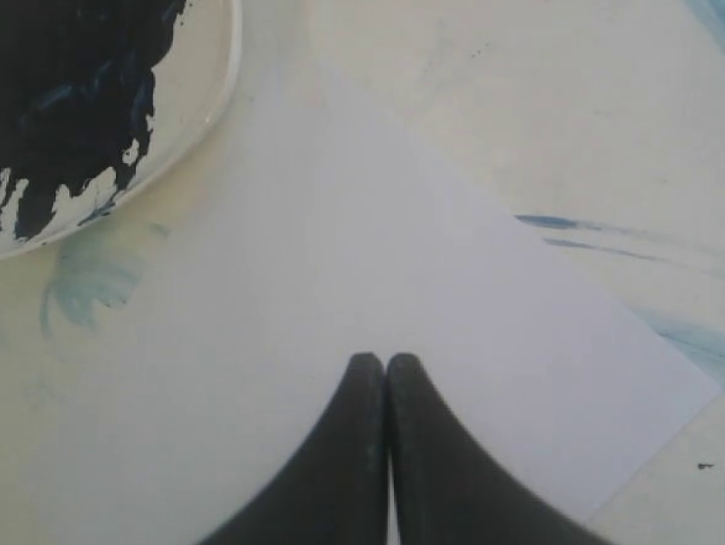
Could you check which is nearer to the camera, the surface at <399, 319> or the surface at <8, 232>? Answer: the surface at <399, 319>
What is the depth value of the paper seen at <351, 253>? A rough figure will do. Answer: 23 centimeters
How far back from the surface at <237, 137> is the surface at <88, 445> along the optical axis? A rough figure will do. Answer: 5 centimeters
